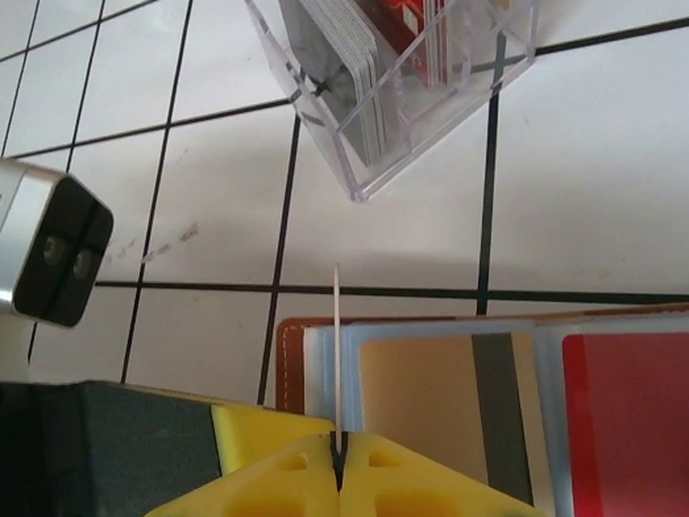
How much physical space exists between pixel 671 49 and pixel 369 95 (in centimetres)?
10.9

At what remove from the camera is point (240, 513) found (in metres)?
0.069

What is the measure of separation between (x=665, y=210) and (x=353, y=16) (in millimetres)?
129

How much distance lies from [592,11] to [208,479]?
215mm

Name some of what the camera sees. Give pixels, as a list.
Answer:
- clear box (435, 136)
- red card (646, 439)

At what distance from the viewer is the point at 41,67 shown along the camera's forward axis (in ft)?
1.378

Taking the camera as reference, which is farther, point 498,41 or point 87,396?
point 498,41

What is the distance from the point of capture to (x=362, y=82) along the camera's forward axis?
0.189m

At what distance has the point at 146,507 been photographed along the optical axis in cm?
12.3

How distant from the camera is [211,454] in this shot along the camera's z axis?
0.411 ft

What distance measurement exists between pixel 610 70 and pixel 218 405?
183mm

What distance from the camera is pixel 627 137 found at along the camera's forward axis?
0.190m

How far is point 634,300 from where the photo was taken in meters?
0.177

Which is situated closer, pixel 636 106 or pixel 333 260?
pixel 636 106

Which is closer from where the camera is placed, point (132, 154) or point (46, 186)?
point (46, 186)

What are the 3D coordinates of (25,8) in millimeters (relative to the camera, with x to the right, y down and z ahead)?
(-285, -223, 459)

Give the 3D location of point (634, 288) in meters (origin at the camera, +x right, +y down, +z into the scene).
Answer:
(0.098, 0.010, 0.178)

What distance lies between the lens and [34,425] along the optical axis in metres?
0.131
